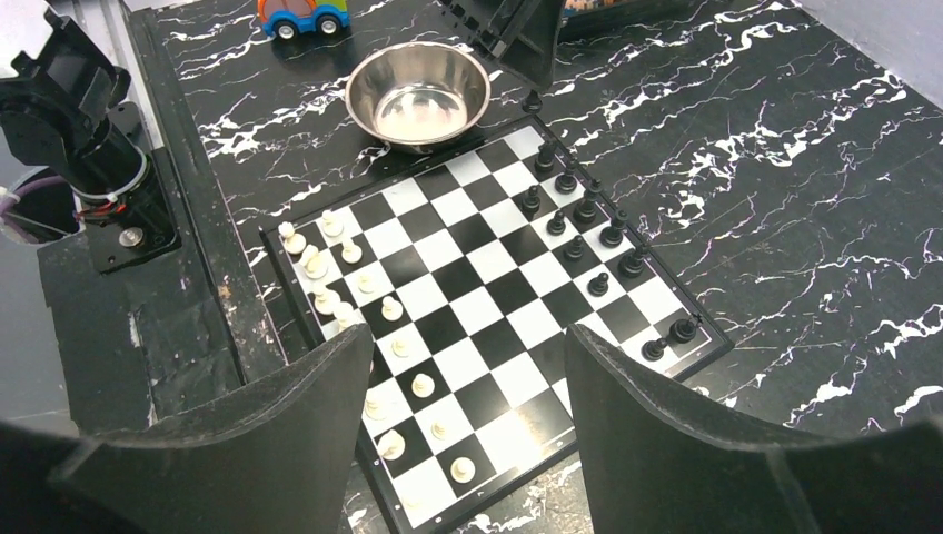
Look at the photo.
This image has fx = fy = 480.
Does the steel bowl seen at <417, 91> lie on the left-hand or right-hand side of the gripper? Pretty sure it's left.
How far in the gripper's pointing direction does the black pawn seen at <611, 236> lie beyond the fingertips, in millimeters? Approx. 203 mm.
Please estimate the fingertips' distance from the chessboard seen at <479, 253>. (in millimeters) I'd put it at 256 mm.
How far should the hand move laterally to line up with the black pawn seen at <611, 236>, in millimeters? 117 mm right.
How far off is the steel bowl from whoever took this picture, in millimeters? I'd estimate 501 mm.
